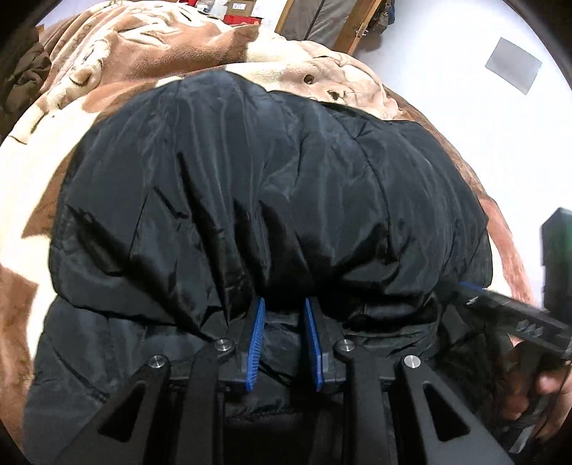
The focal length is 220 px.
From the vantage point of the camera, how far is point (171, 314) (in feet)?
0.305

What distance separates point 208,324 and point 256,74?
443 mm

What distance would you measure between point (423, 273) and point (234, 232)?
0.108 m

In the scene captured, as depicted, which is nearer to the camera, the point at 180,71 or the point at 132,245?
the point at 132,245

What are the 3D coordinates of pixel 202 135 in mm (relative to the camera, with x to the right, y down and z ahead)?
(-43, -59, 101)

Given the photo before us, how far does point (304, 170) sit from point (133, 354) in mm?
127

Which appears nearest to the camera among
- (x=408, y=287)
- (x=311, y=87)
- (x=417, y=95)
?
(x=408, y=287)

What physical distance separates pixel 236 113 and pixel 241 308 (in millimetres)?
109

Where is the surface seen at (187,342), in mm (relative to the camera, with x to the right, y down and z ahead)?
(-45, 46, 91)

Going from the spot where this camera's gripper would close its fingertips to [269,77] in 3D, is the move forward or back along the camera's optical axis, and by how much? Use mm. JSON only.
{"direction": "forward", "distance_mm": 223}

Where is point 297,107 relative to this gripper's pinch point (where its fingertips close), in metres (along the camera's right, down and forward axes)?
(0.012, -0.139, 0.012)

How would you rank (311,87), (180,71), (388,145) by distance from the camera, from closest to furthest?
(388,145) < (180,71) < (311,87)

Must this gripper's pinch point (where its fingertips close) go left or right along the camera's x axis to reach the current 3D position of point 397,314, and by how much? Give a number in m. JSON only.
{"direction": "right", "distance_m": 0.065}

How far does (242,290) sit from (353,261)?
0.056 meters

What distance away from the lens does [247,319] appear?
0.091 meters

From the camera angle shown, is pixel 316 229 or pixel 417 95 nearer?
pixel 316 229

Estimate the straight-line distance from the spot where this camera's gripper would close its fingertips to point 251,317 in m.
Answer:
0.041

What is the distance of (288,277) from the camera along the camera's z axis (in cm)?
10.4

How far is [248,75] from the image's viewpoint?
1.066 feet

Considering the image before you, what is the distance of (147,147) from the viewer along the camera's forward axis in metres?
0.093

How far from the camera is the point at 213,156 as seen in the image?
100 millimetres

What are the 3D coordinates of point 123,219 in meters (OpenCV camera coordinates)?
(-0.075, -0.012, 0.083)

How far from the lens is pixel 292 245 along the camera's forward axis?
9.9 cm

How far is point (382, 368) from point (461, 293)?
0.114 metres

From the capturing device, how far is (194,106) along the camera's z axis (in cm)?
10.6

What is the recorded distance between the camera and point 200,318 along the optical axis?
0.095 m

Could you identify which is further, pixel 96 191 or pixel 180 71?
pixel 180 71
